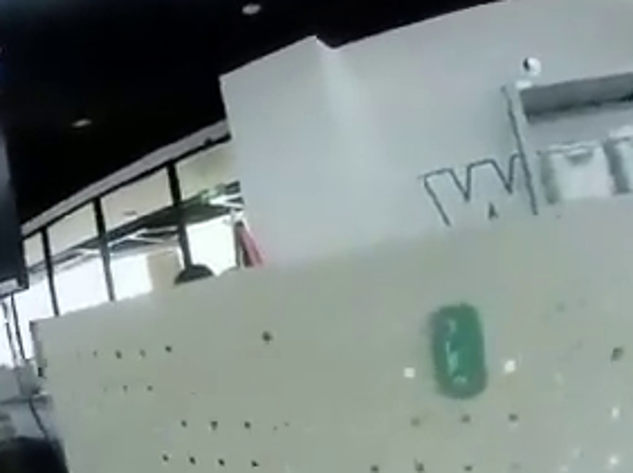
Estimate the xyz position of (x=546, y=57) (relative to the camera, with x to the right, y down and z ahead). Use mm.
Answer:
(1355, -1098, 2417)

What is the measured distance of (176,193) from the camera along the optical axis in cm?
417.2

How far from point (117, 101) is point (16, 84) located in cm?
80.1

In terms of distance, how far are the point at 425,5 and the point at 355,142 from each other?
1.02m

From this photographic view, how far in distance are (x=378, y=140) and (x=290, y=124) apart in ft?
1.76

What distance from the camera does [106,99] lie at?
3.07 m

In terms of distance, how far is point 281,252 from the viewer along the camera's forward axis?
2893 millimetres

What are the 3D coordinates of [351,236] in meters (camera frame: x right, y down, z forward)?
(0.199, -0.003, 2.715)

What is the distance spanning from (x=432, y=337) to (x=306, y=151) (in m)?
2.68

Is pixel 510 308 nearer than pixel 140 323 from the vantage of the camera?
Yes

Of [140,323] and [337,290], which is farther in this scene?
[140,323]

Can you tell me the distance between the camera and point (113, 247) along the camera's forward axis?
452.6 centimetres

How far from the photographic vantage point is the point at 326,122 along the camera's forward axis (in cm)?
278.4

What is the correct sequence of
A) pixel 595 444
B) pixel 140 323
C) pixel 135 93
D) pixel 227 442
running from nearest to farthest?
pixel 595 444 → pixel 227 442 → pixel 140 323 → pixel 135 93

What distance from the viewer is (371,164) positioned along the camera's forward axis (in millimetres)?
2855

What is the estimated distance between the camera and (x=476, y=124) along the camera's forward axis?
8.593 feet

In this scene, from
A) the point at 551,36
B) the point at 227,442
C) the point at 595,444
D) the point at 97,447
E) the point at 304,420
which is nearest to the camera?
the point at 595,444

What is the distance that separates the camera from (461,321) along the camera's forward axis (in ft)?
0.70

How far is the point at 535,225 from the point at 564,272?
0.02 metres

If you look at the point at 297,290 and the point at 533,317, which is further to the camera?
the point at 297,290

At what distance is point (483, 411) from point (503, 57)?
2806mm

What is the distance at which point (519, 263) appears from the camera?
0.20m

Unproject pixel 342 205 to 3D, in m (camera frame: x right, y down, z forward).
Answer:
(0.150, -0.182, 2.739)
